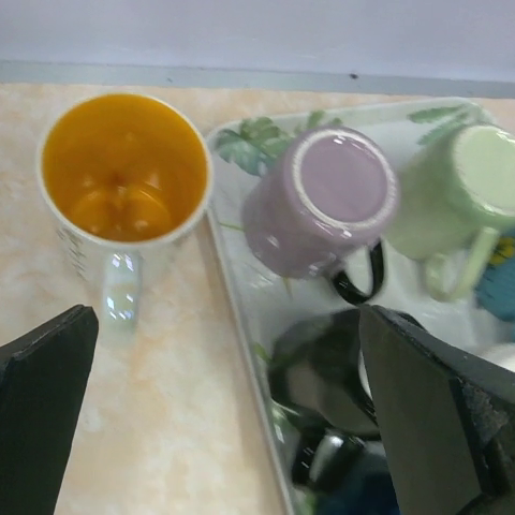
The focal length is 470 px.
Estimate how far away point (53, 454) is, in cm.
11.3
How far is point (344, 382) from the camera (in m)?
0.236
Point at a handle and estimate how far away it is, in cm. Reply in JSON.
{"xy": [122, 281], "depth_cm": 22.9}
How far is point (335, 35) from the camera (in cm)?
39.6
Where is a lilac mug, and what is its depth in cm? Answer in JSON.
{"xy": [318, 211], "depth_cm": 28.3}
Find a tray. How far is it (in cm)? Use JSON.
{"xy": [274, 300], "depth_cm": 35.4}
